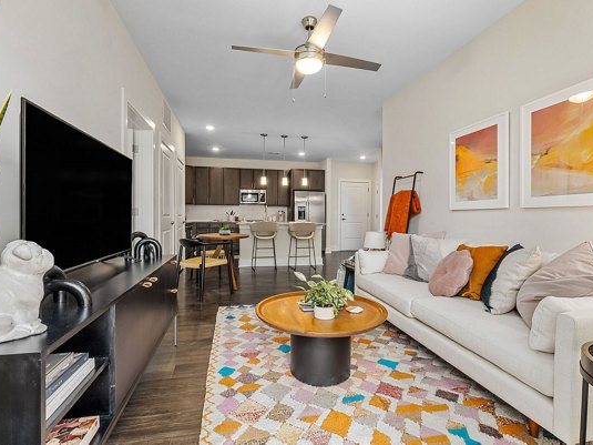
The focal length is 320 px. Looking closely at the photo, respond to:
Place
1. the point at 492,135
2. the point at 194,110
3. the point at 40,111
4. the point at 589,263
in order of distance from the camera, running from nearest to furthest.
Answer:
the point at 40,111 → the point at 589,263 → the point at 492,135 → the point at 194,110

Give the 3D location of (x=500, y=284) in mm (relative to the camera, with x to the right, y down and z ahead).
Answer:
(1285, 391, 2006)

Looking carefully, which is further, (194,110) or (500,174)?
(194,110)

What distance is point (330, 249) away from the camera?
895cm

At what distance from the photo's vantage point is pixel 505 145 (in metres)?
2.63

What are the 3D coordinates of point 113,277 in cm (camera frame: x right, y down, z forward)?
(-100, 30, 176)

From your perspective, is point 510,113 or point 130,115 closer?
point 510,113

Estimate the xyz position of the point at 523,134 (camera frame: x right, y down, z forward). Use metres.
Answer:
(1.76, -0.68, 2.46)

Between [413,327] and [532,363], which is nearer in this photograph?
[532,363]

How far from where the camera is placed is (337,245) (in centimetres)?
906

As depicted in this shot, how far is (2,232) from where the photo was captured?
138 cm

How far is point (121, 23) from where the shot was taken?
8.92 ft

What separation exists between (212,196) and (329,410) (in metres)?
7.25

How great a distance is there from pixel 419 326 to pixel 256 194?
6.74 meters

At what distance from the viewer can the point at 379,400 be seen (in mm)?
1773

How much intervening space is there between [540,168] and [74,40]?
324 centimetres

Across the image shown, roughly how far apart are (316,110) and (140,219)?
297cm

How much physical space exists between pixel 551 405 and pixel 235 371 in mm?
1677

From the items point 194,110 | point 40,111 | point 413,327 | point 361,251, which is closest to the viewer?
point 40,111

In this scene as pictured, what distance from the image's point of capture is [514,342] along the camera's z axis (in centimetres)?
157

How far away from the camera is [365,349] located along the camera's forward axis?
8.03 feet

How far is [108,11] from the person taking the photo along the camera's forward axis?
8.04ft

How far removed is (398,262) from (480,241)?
0.75 meters
